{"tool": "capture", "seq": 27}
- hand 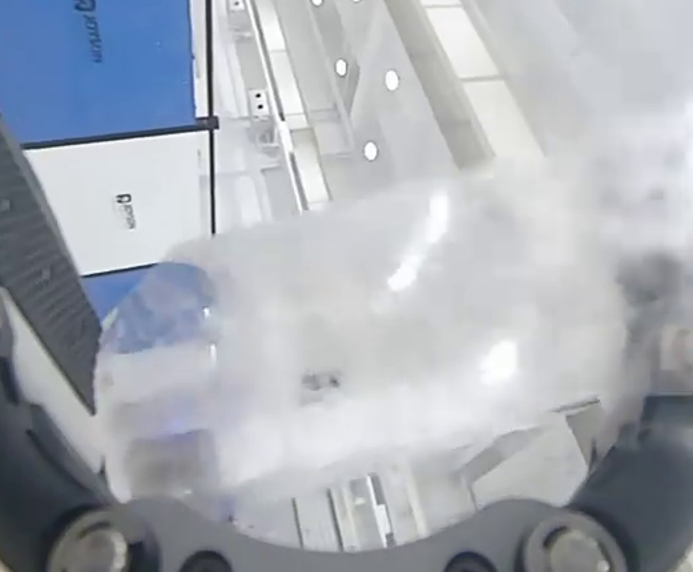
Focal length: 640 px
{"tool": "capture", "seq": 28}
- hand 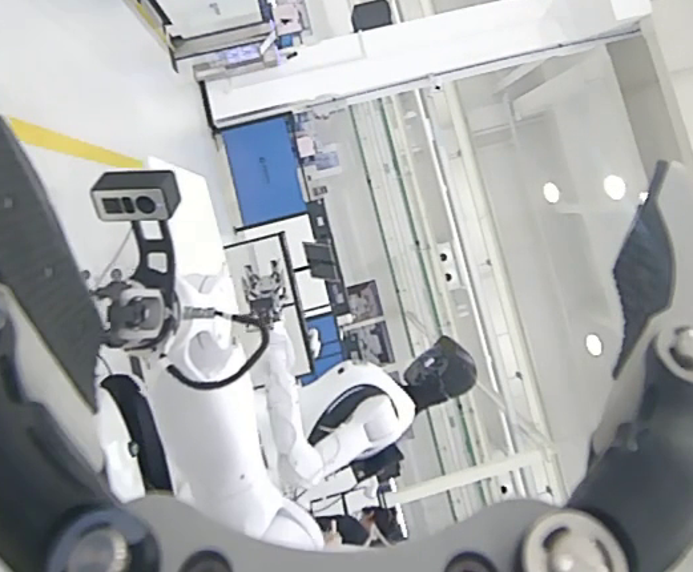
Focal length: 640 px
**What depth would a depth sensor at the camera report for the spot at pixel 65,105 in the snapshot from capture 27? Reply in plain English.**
Close to 2.97 meters.

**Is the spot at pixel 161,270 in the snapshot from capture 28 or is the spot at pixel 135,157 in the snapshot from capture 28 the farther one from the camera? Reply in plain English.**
The spot at pixel 135,157 in the snapshot from capture 28 sits farther back.

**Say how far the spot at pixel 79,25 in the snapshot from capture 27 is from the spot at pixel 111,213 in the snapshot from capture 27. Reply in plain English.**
That's roughly 1.42 meters.

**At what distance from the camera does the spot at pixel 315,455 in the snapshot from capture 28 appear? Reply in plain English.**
Looks like 1.96 meters.

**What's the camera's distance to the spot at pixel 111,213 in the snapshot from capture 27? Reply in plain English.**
3.79 meters.

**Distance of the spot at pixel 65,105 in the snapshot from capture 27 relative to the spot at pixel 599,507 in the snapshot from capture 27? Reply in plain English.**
About 3.33 meters.

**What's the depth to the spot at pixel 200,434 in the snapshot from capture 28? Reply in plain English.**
The spot at pixel 200,434 in the snapshot from capture 28 sits about 0.63 meters away.

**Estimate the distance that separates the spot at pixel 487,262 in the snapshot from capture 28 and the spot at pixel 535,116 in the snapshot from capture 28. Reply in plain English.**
They're about 1.89 meters apart.

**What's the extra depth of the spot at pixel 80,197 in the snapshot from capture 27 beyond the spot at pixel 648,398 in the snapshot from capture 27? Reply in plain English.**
Roughly 3.50 meters farther from the camera.

